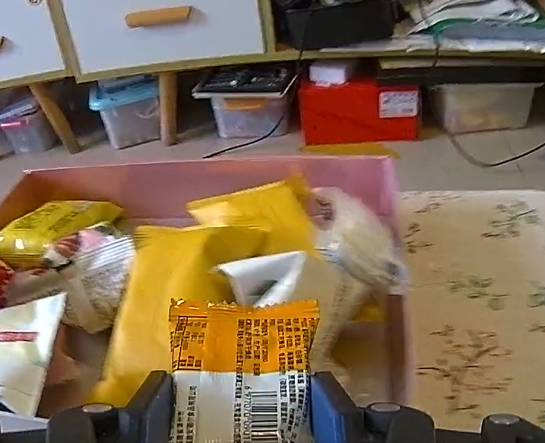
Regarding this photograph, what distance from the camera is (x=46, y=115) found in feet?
3.732

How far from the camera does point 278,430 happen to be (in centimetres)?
12.9

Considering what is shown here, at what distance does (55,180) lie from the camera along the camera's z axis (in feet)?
1.180

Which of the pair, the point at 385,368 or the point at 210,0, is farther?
the point at 210,0

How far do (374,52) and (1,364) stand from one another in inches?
33.60

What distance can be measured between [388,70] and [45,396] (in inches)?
34.28

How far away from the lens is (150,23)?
3.041ft

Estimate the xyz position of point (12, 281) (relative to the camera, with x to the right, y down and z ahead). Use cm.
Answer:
(-13.6, 3.0, 26.2)

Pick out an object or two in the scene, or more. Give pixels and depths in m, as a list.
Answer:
- pink cardboard box (216, 172): 0.347 m
- red box (358, 110): 1.015 m
- low wooden cabinet (164, 12): 0.916 m

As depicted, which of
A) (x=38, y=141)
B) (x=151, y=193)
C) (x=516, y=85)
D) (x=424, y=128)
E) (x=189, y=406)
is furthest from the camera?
(x=38, y=141)

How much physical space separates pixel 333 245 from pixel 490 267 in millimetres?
129

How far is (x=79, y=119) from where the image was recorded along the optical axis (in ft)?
3.821

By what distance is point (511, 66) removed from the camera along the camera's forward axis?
3.112ft

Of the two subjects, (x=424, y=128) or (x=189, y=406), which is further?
(x=424, y=128)

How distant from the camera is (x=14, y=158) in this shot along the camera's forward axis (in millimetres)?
1179

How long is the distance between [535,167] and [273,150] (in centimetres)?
51.0

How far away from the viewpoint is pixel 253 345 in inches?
5.64

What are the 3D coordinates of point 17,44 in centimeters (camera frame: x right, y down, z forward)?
(-50.6, -36.4, 97.0)
